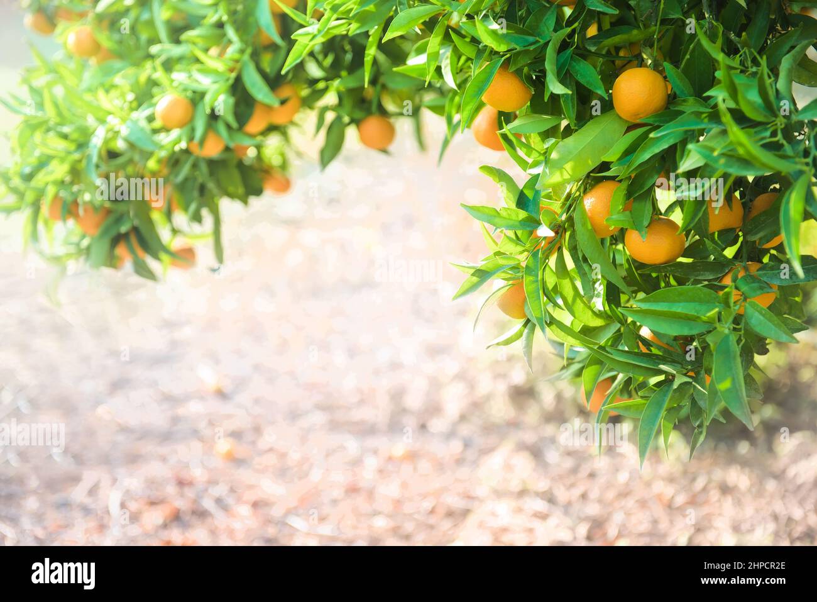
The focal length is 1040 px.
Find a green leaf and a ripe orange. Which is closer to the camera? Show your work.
Green leaf: at (794, 220), depth ≈ 93.0 cm
Ripe orange: at (656, 242), depth ≈ 112.0 cm
Comparison: 93.0 < 112.0
Closer to the camera: green leaf
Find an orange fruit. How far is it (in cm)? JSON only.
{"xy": [602, 207], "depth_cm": 112.1}
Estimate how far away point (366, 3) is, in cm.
116.2
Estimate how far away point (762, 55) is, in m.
1.13
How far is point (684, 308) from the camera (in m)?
1.05
